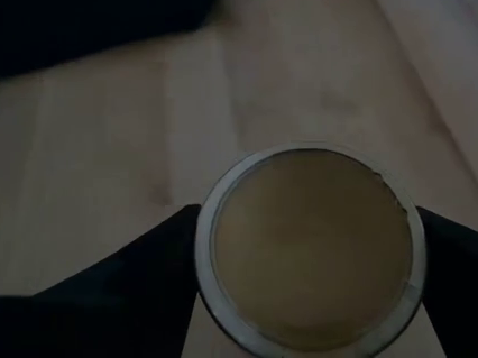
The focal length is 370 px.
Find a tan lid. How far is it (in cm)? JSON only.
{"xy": [306, 248], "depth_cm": 9.0}
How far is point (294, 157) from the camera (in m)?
0.101
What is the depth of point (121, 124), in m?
0.254
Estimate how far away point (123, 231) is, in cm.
21.2
